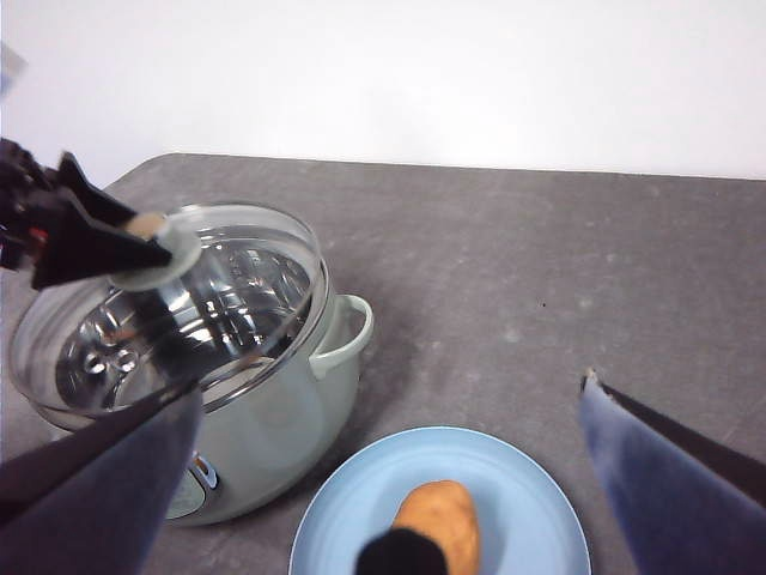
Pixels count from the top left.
Operator: Is the light blue plate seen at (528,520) left or right of the robot hand?
Robot: right
Operator: The light blue plate — how far ahead of the fingertips along the approach axis?
Robot: 18.7 cm
Operator: Find the gripper-frame vertical offset from the pointing axis to the light blue plate.
Robot: down 22.7 cm
